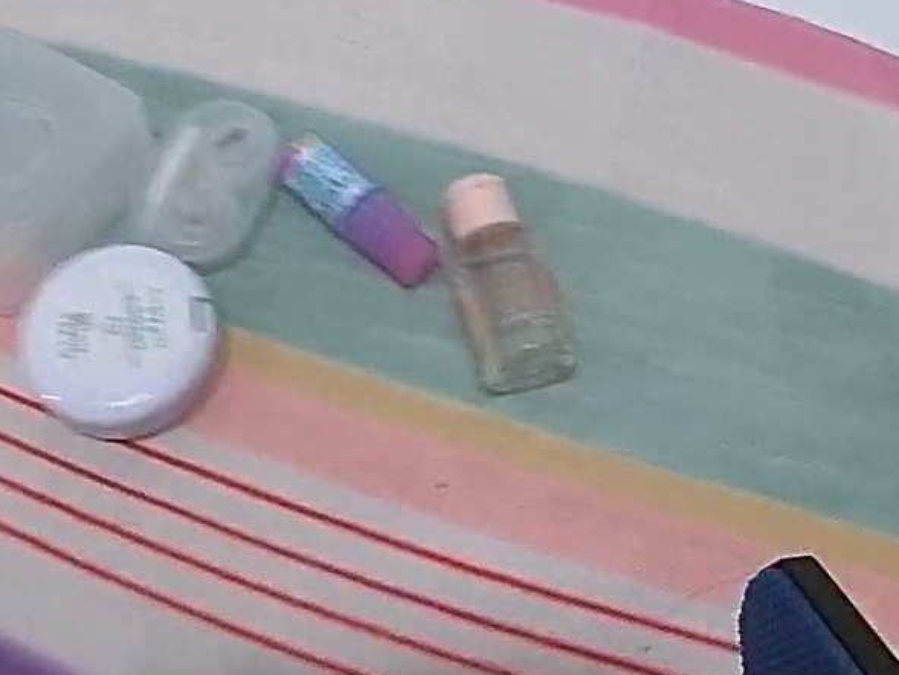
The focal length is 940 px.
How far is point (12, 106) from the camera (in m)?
0.29
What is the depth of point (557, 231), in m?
0.29
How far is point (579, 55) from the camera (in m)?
0.33
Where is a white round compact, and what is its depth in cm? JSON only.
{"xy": [115, 335], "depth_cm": 25.7}
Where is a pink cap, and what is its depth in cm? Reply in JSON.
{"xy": [472, 203], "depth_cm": 27.0}
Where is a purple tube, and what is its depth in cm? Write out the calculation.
Position in the image: (319, 176)
Edges: (286, 153), (432, 270)
Size in the image = √((432 − 286)² + (270 − 153)²) = 187 px
Physical size ≈ 5.7 cm
Distance from the camera = focal length × physical size ÷ size in the image = 940 × 5.7 ÷ 187 = 28.7 cm
